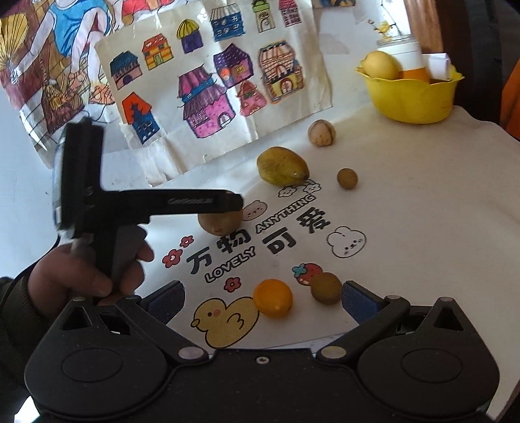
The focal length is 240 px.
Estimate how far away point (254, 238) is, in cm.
29.0
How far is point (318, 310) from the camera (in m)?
0.202
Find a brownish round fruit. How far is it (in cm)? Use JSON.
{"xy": [326, 288], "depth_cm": 19.5}
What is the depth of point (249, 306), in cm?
22.7
